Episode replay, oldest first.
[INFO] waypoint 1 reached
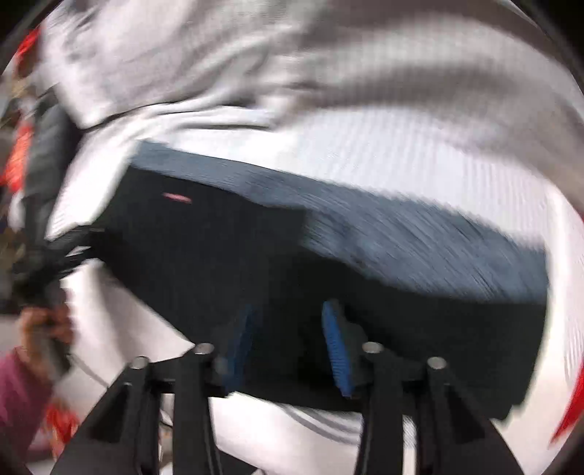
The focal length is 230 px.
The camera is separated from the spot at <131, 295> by 25.6 cm.
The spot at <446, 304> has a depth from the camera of 15.6 cm.
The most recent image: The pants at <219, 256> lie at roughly 22.7 cm from the camera.
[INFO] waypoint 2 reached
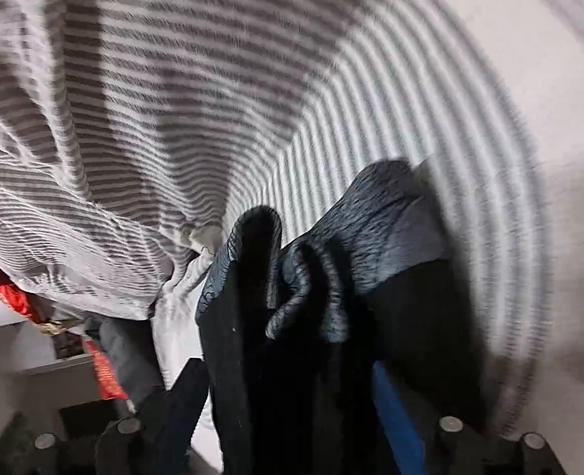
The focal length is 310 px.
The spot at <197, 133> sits 26.7 cm from the camera.
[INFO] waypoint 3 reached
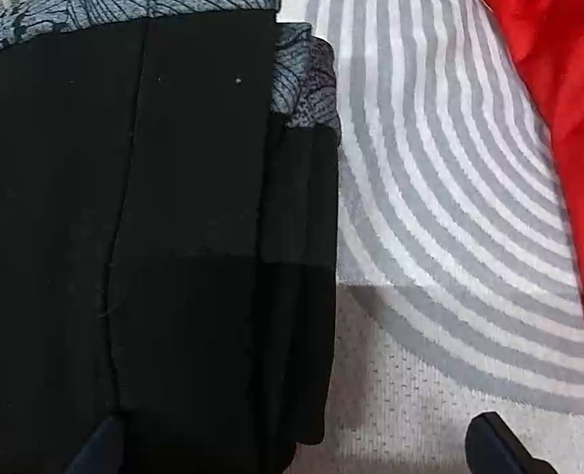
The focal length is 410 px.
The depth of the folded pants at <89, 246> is 10.4 cm.
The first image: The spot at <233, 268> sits 22.0 cm from the camera.
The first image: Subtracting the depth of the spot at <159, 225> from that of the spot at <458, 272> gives -8.9 cm.
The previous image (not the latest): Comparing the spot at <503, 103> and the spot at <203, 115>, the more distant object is the spot at <203, 115>.
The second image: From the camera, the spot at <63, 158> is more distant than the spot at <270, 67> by 3.9 cm.
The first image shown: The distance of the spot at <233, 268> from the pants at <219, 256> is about 2.1 cm.
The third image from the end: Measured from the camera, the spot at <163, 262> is 23.6 cm away.
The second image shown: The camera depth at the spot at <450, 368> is 10.7 cm.
